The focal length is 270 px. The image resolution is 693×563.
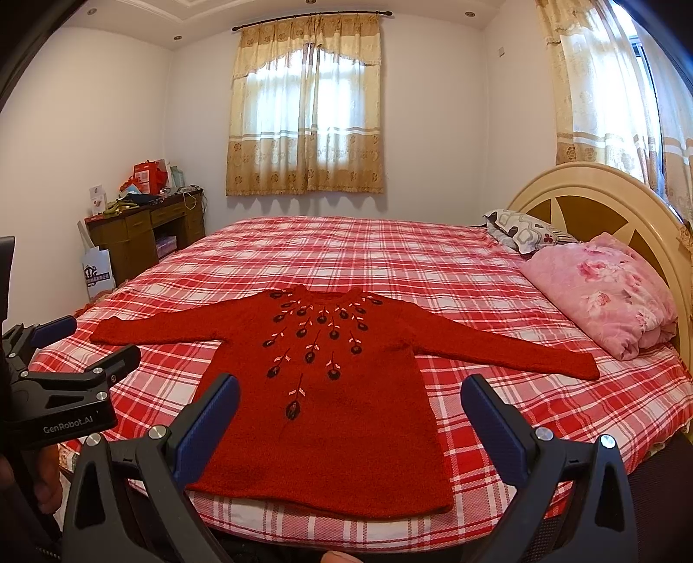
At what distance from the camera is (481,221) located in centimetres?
223.8

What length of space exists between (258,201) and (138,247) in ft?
4.03

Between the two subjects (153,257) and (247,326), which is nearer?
(247,326)

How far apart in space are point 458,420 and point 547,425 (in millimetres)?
133

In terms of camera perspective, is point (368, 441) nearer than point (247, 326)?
Yes

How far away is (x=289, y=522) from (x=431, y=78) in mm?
2802

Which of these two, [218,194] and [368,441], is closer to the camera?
[368,441]

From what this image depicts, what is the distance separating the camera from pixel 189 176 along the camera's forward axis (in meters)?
2.23

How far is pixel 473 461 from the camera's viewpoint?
0.818 ft

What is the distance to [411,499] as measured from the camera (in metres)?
0.22

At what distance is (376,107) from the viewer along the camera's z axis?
1850 millimetres

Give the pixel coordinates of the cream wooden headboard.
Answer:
[598,195]

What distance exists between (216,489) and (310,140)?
2403mm

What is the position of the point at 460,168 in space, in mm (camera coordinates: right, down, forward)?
(1015, -1187, 2059)

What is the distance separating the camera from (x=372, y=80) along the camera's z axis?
1.73 metres

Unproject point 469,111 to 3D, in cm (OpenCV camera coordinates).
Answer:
(109.8, -171.0, 179.8)

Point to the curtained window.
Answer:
(308, 113)

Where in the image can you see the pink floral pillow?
(607, 290)

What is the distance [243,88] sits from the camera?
1791mm

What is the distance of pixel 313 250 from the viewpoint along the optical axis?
0.98m
